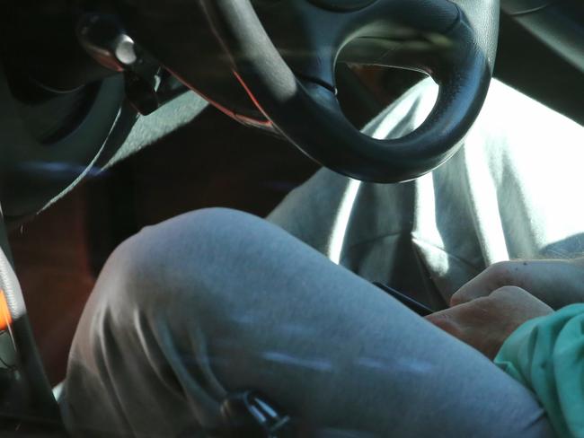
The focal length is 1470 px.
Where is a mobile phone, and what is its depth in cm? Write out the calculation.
Position in the image: (405, 300)
Edges: (373, 282), (430, 313)
Size in the image = sqrt((430 - 373)^2 + (313 - 282)^2) = 65 px
Physical size ≈ 7.0 cm
Distance from the camera = focal length * physical size / size in the image = 1470 * 7.0 / 65 = 158.3 cm
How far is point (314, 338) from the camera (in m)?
1.218
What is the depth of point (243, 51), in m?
1.342
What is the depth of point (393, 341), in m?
1.224
